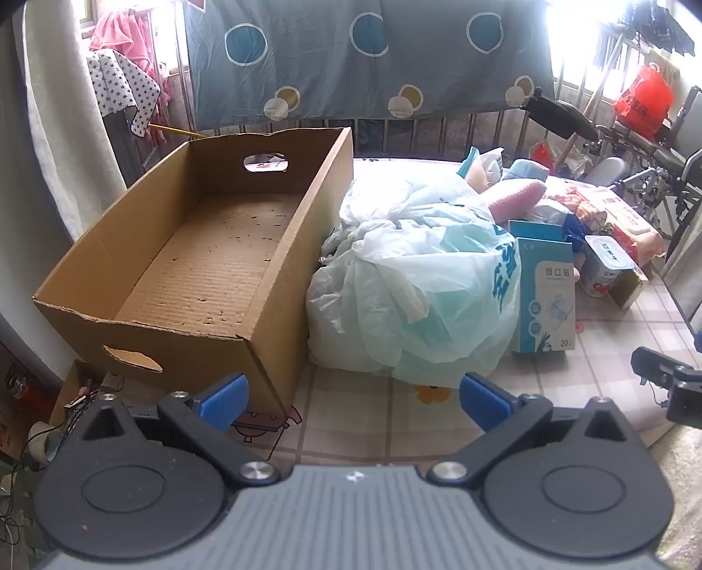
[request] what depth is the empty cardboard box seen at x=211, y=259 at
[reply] 0.414 metres
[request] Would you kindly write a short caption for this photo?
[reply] A robot gripper faces a cluttered surface holding an open carton, a filled plastic bag and assorted packages.
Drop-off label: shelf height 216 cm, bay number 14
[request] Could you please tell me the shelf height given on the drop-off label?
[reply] 216 cm
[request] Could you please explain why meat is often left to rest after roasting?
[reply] Resting lets the juices settle back through the meat, so less is lost when it is carved.
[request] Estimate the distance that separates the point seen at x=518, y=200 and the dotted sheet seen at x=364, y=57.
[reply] 1.255 metres
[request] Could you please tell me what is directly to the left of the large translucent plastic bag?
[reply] An open, empty cardboard box is directly to the left of the plastic bag.
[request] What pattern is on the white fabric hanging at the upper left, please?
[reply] Black polka dots
